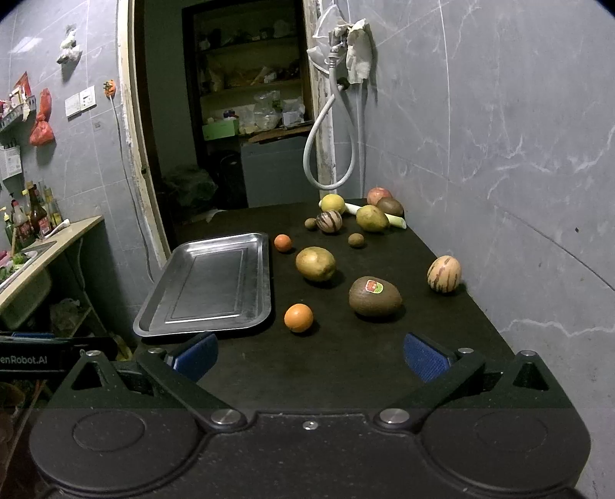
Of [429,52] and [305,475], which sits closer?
[305,475]

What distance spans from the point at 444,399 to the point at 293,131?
1405 mm

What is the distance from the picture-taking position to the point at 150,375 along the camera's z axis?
72 millimetres

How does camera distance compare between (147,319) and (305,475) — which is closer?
(305,475)

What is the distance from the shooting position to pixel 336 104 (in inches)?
34.97

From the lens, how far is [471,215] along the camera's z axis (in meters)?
0.369

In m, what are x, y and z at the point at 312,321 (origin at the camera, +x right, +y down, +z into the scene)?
(0.004, 0.069, 0.347)

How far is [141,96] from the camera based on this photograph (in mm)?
863

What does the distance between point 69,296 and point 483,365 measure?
148.7cm

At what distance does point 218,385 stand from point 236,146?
211.2 centimetres

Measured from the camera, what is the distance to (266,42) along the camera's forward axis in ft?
5.561

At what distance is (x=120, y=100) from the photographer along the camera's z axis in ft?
2.594

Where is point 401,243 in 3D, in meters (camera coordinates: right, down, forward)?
(0.177, -0.041, 0.540)

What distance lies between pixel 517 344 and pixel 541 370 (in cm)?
28.5

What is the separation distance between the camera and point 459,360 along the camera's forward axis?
80 millimetres

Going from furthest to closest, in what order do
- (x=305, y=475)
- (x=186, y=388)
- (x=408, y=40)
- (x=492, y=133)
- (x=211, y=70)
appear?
(x=211, y=70) > (x=408, y=40) > (x=492, y=133) > (x=186, y=388) > (x=305, y=475)

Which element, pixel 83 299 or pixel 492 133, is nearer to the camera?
pixel 492 133

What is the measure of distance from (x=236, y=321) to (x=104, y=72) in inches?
44.29

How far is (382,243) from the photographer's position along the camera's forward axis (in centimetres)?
54.6

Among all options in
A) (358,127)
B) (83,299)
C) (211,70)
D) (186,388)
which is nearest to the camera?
(186,388)

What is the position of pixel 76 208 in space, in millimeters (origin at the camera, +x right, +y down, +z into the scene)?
(-1029, -250, 949)

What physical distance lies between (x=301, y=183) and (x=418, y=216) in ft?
3.081

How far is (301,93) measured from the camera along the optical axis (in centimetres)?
195.0
